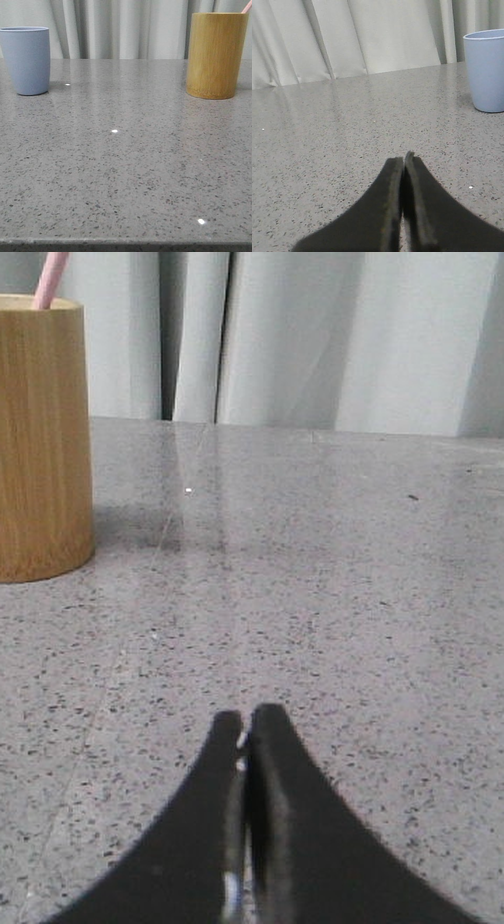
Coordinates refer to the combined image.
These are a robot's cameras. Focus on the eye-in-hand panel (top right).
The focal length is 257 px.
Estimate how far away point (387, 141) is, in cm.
33.0
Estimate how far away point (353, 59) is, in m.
0.66
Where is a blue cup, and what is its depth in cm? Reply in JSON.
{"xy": [494, 69], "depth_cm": 32.9}
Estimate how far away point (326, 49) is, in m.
0.64
